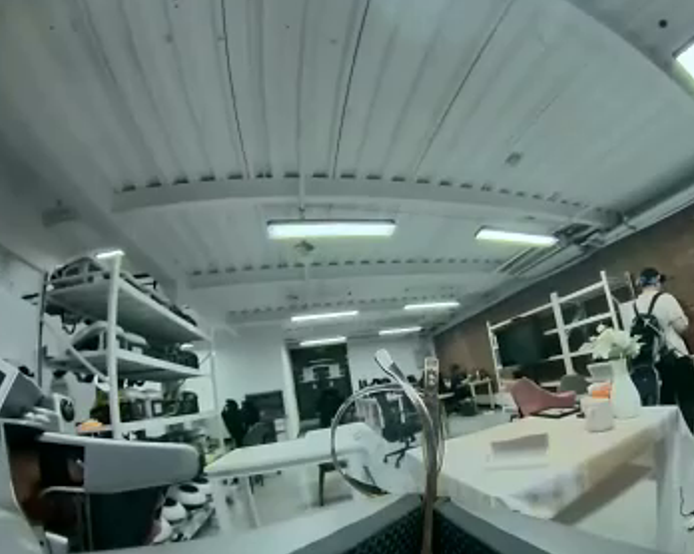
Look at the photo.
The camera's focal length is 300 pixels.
depth check: the spot at pixel <597, 104> beyond the spot at pixel <435, 232>? Return a boolean.
False
Which is farther away in this picture, the spot at pixel <256, 240> or the spot at pixel <517, 96>?
The spot at pixel <256, 240>.
How far into the scene is the spot at pixel <284, 305>, counting from the camera?
555cm.
What's the depth of the spot at pixel <359, 104> in this frame?
205cm.
I'd like to know the distance between the spot at pixel <435, 232> and the spot at pixel <294, 262>.
197cm.
How far does the spot at pixel <294, 262> lie from the point of view of this shot?
437cm.
Please compute the straight-line distance between the spot at pixel <256, 240> and the spot at pixel <517, 96>.
299cm.
